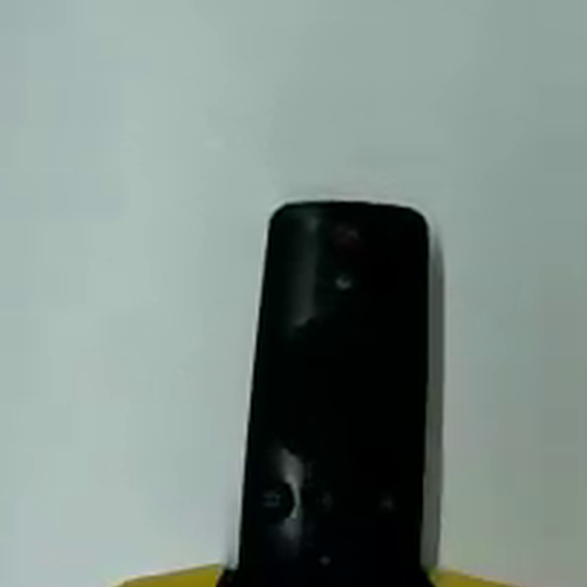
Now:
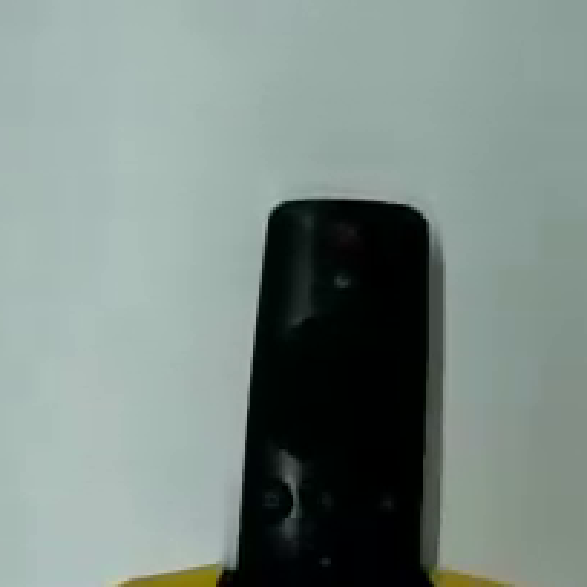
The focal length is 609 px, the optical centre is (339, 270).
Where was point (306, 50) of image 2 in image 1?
[367, 55]
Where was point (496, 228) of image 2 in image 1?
[562, 241]
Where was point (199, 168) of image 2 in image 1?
[261, 172]
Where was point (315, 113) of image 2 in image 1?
[379, 120]
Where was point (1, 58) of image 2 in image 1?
[43, 53]
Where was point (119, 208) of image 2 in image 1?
[176, 211]
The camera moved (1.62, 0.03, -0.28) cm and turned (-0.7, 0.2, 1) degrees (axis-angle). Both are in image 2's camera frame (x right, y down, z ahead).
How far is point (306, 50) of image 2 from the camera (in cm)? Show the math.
In image 1: (367, 55)
Lens distortion: too large to triangulate
Estimated depth ≈ 17.3 cm
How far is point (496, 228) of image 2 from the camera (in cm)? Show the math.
In image 1: (562, 241)
Lens distortion: too large to triangulate
Estimated depth ≈ 15.1 cm
